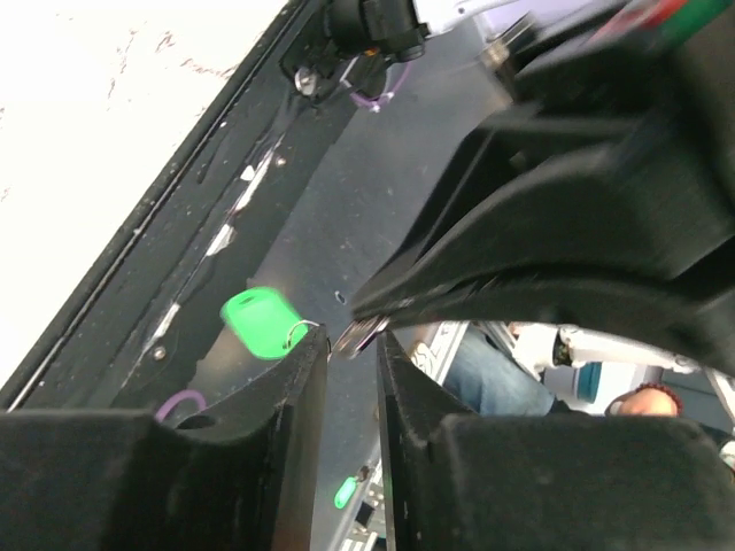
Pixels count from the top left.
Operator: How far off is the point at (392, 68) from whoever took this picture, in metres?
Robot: About 0.619 metres.
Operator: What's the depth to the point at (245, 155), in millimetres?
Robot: It's about 478 millimetres away.
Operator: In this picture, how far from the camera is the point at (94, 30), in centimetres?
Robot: 36.2 centimetres.
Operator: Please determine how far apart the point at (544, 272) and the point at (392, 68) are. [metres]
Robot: About 0.600 metres.
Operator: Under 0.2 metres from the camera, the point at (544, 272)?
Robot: yep
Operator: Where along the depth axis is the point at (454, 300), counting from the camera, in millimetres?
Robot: Somewhere near 125 millimetres.
